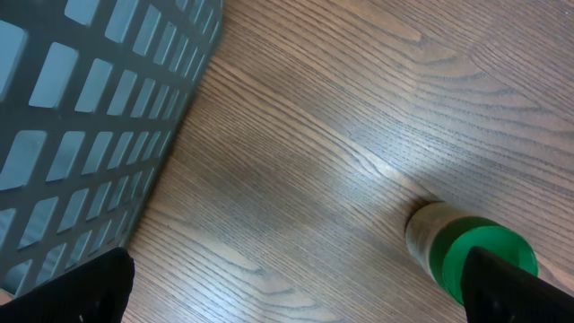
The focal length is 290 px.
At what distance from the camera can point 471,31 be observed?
277 millimetres

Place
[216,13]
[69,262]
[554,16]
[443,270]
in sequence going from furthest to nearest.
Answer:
[554,16] → [216,13] → [443,270] → [69,262]

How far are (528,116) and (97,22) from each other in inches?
13.72

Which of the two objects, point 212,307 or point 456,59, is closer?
point 456,59

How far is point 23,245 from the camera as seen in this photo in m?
0.135

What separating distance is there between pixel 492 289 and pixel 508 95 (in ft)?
0.888

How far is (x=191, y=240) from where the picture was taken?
310 mm

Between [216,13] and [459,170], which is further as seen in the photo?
[459,170]

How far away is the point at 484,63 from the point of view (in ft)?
0.910

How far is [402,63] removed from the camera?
0.283 meters

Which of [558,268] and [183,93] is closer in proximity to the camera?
[183,93]

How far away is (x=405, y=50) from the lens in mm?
282

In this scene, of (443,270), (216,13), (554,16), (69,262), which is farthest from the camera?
(554,16)

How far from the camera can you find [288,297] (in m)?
0.306

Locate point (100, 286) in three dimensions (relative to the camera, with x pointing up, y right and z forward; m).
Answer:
(-0.034, -0.051, 0.079)

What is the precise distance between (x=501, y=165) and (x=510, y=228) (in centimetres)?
6.3

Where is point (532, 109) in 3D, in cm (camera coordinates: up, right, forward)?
(5.1, 23.4, 27.7)

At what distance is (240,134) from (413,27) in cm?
19.9

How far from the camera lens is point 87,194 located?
0.170 metres

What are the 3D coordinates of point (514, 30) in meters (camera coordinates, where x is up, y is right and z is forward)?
(0.126, 0.215, 0.274)

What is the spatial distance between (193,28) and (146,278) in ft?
0.865

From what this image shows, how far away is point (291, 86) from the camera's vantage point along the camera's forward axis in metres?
0.292

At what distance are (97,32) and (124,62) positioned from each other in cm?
2.7
